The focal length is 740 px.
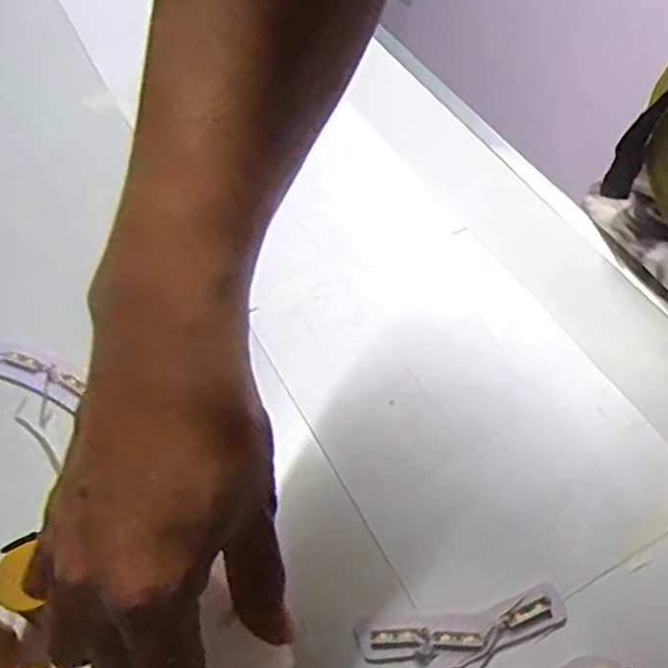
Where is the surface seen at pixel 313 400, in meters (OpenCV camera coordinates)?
(-0.012, 0.043, 0.483)

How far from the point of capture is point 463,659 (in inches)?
14.77

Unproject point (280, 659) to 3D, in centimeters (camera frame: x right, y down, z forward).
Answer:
(-2.1, 13.2, 30.5)

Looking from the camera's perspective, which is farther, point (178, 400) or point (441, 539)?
point (441, 539)

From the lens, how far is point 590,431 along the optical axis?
464 mm

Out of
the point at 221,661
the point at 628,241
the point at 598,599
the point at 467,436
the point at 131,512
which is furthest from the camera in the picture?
the point at 628,241

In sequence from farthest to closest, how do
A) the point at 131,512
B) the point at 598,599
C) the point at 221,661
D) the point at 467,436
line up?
1. the point at 467,436
2. the point at 598,599
3. the point at 221,661
4. the point at 131,512

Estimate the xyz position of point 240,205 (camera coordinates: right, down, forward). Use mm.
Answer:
(-33, -47, 276)

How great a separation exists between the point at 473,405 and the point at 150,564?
0.282 m

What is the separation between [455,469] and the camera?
1.497ft

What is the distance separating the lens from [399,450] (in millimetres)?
462

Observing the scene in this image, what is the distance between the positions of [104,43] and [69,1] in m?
0.075

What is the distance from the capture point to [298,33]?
11.25 inches

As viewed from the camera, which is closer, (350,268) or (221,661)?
(221,661)

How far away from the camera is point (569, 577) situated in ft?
1.316

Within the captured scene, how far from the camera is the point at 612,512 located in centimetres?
42.4

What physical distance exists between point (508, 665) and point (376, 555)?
3.60 inches

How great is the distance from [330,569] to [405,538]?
47 millimetres

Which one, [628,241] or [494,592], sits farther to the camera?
[628,241]

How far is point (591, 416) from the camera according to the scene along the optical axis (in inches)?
18.55

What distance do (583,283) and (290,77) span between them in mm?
342

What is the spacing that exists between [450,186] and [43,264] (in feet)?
1.915

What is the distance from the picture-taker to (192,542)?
0.257 m
